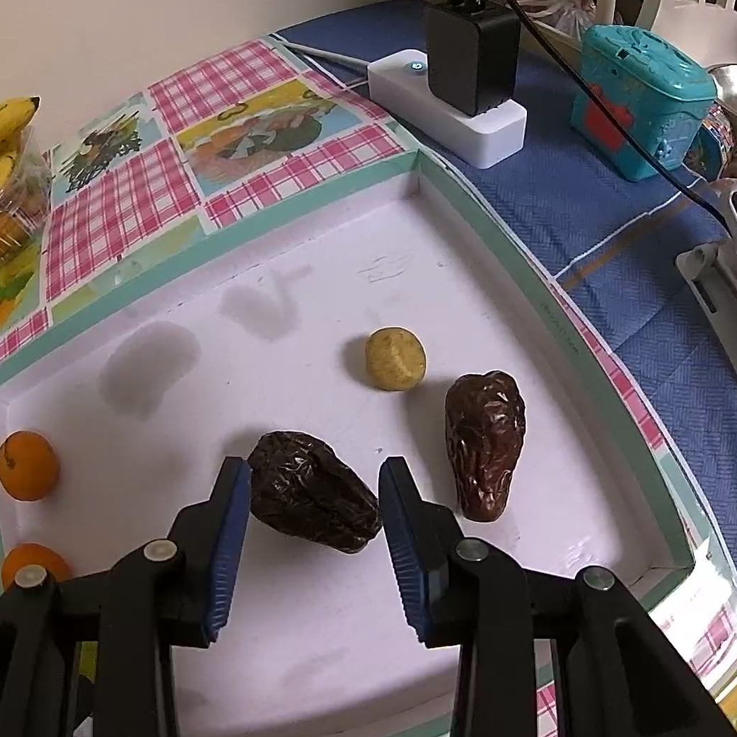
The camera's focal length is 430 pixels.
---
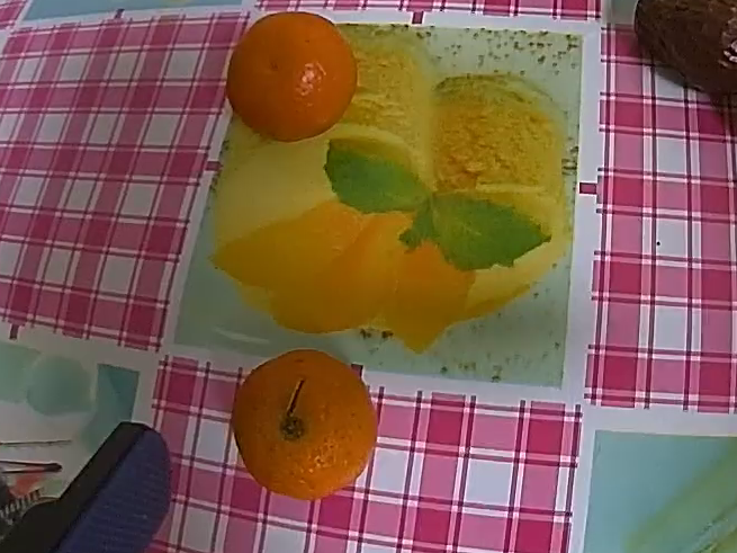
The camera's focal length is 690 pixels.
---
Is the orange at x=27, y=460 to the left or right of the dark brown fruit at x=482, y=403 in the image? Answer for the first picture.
left

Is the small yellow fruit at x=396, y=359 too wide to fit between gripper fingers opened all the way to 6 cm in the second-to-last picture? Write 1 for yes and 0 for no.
0

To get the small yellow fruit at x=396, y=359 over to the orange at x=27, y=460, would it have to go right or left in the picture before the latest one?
left

